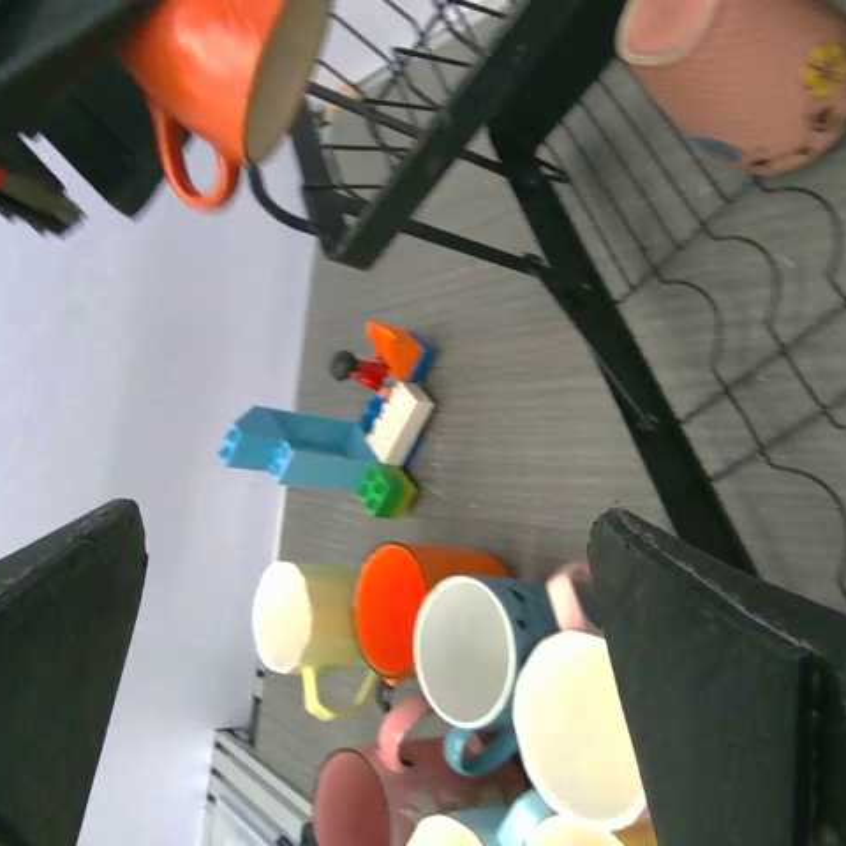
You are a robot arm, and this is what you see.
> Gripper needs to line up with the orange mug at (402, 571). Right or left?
right
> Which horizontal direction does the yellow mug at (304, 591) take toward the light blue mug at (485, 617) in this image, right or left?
right
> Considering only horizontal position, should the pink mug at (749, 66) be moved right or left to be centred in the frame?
left
